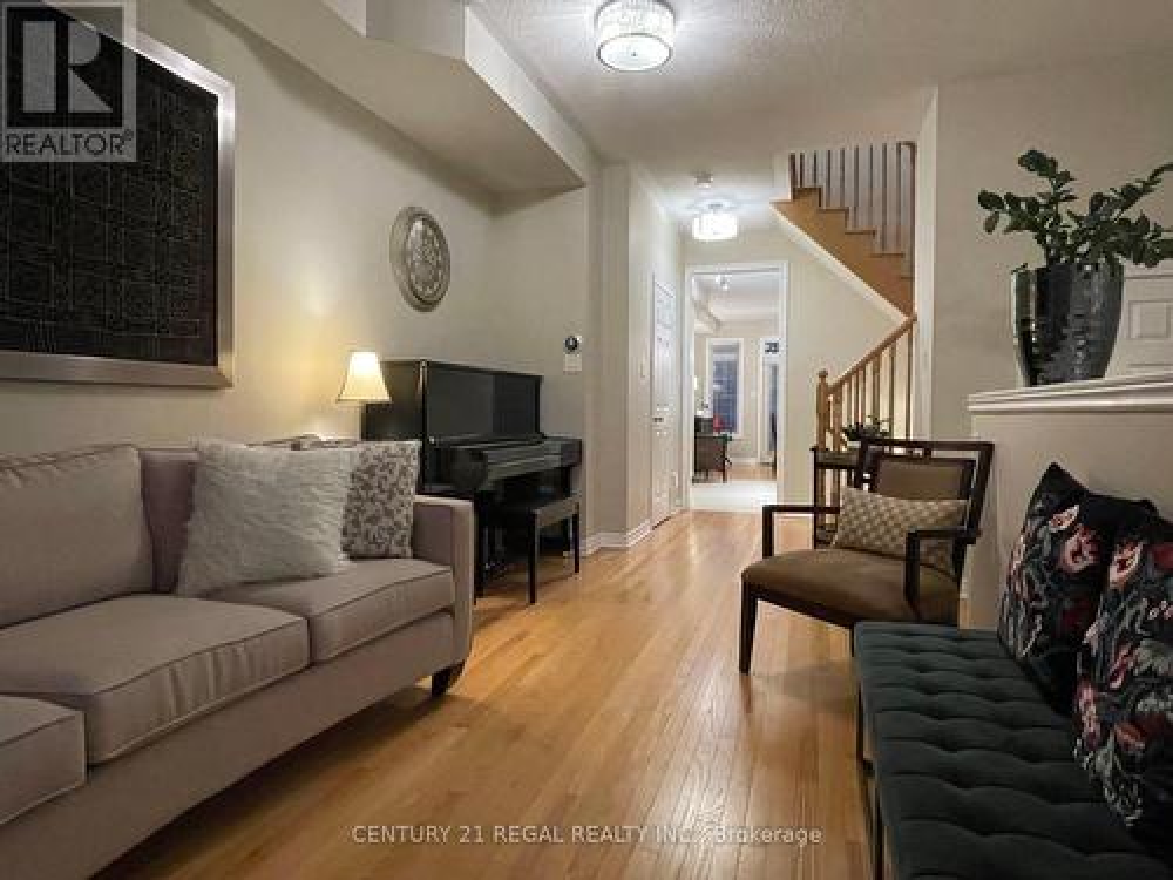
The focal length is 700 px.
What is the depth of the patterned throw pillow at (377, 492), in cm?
229.7
